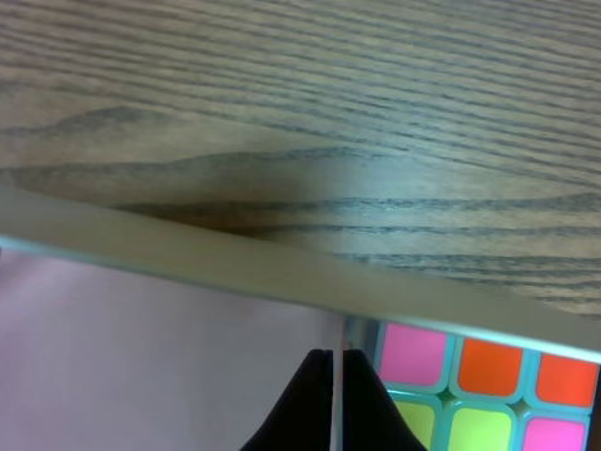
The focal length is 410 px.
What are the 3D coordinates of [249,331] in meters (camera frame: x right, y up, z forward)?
(-0.018, -0.038, 0.149)

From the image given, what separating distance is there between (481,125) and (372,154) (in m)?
0.044

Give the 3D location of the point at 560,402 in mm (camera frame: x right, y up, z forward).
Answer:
(88, -60, 131)

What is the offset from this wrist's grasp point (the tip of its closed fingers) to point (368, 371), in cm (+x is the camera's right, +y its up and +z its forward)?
(0.7, 0.6, -1.6)

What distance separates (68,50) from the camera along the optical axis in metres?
0.151

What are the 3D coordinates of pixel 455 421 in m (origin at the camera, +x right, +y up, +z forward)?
(0.052, -0.066, 0.133)

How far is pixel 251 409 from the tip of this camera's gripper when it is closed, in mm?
70

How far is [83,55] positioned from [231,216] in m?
0.078

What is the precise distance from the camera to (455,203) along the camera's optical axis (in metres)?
0.150

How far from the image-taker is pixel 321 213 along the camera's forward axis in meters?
0.151

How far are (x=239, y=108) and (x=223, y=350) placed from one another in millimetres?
88

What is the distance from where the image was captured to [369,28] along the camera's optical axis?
5.92 inches

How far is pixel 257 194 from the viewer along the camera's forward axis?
15.1cm

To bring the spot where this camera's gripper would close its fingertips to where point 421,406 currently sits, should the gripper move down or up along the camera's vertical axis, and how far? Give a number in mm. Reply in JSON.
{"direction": "down", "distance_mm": 26}

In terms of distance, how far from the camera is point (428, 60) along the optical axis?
0.150 meters

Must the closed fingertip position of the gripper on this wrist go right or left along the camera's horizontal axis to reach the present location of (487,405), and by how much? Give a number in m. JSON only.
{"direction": "right", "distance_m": 0.056}

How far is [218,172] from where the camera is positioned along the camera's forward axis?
151 mm

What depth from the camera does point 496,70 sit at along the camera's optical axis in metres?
0.150

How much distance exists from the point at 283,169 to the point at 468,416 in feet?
0.352

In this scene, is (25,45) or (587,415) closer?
(587,415)

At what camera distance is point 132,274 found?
0.485 feet

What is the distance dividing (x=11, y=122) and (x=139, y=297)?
0.078 meters

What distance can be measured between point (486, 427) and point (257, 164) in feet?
0.399
